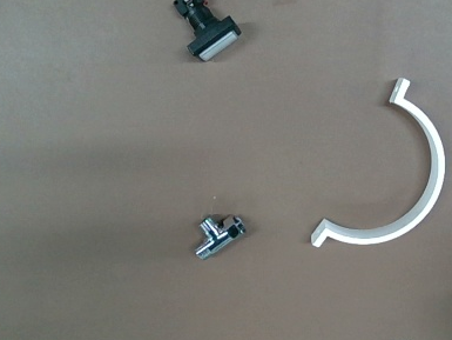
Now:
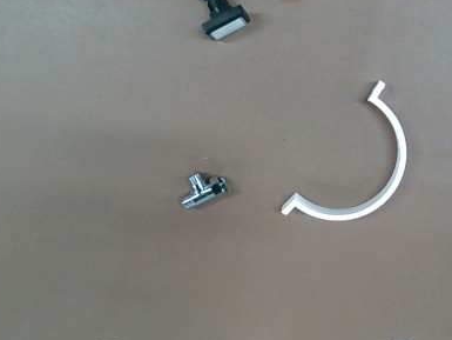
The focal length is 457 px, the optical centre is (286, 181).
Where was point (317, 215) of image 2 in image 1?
[353, 241]
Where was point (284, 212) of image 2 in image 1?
[316, 244]
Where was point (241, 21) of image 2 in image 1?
[232, 35]
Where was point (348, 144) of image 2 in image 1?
[374, 154]
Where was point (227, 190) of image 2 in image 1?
[245, 229]
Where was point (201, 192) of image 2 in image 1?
[216, 238]
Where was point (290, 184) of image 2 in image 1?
[315, 210]
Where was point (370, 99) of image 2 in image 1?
[392, 100]
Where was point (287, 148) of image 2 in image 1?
[306, 171]
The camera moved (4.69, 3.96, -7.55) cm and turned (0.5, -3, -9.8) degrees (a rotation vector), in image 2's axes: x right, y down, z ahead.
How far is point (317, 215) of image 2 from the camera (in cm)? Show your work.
In image 1: (353, 241)
Lens distortion: small
Corrected for the turn = (353, 241) rotated by (-0.5, 3, 9.8) degrees = (366, 258)
Disparity in x = 366 - 317 = 49 px
Pixels from centre = 366 - 286 = 80 px
Depth = (focal length · move right - pixels from centre · move ahead) / disparity = (457 · 4.69 - 80 · (-7.55)) / 49 = (2143.33 - (-604)) / 49 = 2747.33 / 49 = 56.1 cm
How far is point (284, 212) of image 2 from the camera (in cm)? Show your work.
In image 1: (316, 244)
Lens distortion: small
Corrected for the turn = (316, 244) rotated by (-0.5, 3, 9.8) degrees = (328, 255)
Disparity in x = 328 - 284 = 44 px
Pixels from centre = 328 - 286 = 42 px
Depth = (focal length · move right - pixels from centre · move ahead) / disparity = (457 · 4.69 - 42 · (-7.55)) / 44 = (2143.33 - (-317.1)) / 44 = 2460.43 / 44 = 55.9 cm
